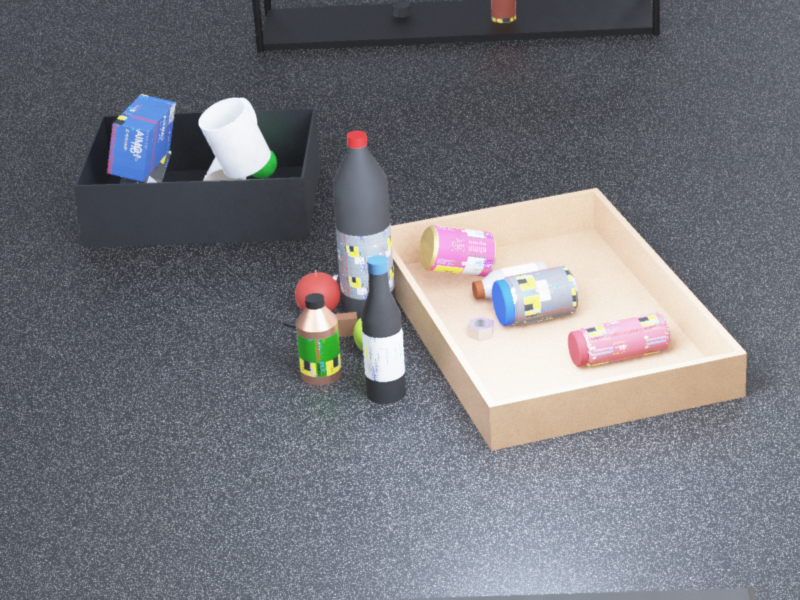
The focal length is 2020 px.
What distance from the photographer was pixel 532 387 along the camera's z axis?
3059 mm

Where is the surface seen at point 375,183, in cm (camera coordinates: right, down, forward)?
(-3.8, -18.3, 316.4)

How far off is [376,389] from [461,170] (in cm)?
81.4

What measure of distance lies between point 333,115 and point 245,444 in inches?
46.54

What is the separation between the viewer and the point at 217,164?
364.1 centimetres

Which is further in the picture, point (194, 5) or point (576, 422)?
point (194, 5)

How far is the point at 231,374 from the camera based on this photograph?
10.325ft

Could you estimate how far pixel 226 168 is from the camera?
357.2 centimetres

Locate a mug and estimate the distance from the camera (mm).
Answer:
(235, 137), 3521 mm

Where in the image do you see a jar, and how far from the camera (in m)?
(535, 296), 3.180 m

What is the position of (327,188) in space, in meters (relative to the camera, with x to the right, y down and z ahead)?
(-0.133, -0.205, 3.709)

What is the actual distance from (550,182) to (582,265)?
1.087 feet

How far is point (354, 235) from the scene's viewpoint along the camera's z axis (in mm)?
3196

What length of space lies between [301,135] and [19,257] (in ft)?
1.906

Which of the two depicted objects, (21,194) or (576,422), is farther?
(21,194)

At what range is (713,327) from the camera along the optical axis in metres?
3.051

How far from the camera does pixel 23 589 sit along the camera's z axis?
105.92 inches

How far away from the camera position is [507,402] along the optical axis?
289.0cm

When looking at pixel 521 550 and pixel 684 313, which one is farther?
pixel 684 313
